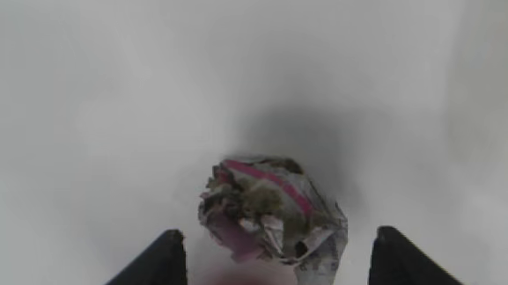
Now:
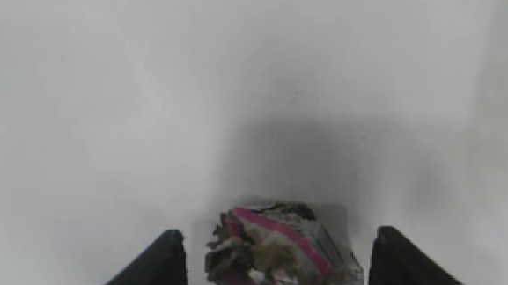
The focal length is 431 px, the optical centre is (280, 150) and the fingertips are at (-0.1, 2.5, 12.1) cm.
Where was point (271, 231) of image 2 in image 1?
[259, 179]
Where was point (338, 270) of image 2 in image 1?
[321, 214]
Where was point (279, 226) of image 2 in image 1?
[266, 176]
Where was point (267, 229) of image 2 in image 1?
[255, 177]
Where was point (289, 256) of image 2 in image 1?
[275, 199]
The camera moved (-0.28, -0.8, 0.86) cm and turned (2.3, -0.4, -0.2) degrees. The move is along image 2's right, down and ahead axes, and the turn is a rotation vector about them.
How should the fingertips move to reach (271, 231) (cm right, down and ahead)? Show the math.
Same point in image 1: (259, 179)
Lens distortion: small
Corrected for the turn = (259, 179) rotated by (-2.3, 0.4, 0.2) degrees = (262, 196)
Disparity in y = 196 - 231 = -35 px
Pixels from centre = 196 - 150 = 46 px
Depth = (focal length * move down - pixels from centre * move ahead) / disparity = (431 * (-0.8) - 46 * 0.86) / (-35) = (-344.8 - 39.56) / (-35) = -384.36 / (-35) = 11.0 cm
Right of the camera = (x - centre x) * depth / focal length = (271 - 280) * 11.0 / 431 = -0.2 cm
Down from the camera = (y - centre y) * depth / focal length = (231 - 150) * 11.0 / 431 = 2.1 cm
From the fingertips = (right, down, depth) - fingertips = (-0.2, 2.1, 11.0) - (-0.1, 2.5, 12.1) = (-0.1, -0.4, -1.1) cm
Would closing now pinch that exact spot? yes
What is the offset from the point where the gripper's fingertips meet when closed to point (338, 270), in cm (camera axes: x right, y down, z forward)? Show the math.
Same point in image 1: (321, 214)
Lens distortion: small
Corrected for the turn = (321, 214) rotated by (-2.3, 0.4, 0.2) degrees = (324, 232)
Disparity in y = 232 - 270 = -38 px
Pixels from centre = 232 - 150 = 82 px
Depth = (focal length * move down - pixels from centre * move ahead) / disparity = (431 * (-0.8) - 82 * 0.86) / (-38) = (-344.8 - 70.52) / (-38) = -415.32 / (-38) = 10.9 cm
Right of the camera = (x - centre x) * depth / focal length = (338 - 280) * 10.9 / 431 = 1.5 cm
Down from the camera = (y - centre y) * depth / focal length = (270 - 150) * 10.9 / 431 = 3.0 cm
From the fingertips = (right, down, depth) - fingertips = (1.5, 3.0, 10.9) - (-0.1, 2.5, 12.1) = (1.6, 0.5, -1.2) cm
Would closing now pinch that exact spot? yes
